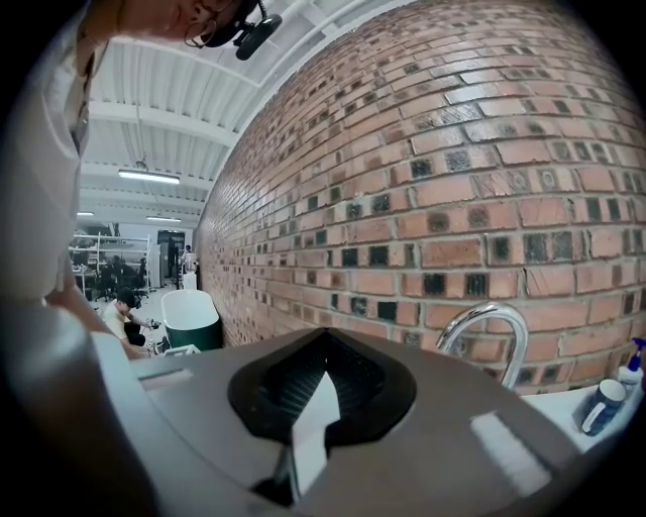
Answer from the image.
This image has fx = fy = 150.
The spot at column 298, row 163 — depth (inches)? 21.6
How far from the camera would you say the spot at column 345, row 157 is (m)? 0.399
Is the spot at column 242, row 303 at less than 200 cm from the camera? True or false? true
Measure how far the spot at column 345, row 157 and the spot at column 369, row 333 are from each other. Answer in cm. 48.6
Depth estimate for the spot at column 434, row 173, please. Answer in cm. 25.0
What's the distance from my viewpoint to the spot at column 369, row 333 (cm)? 34.2
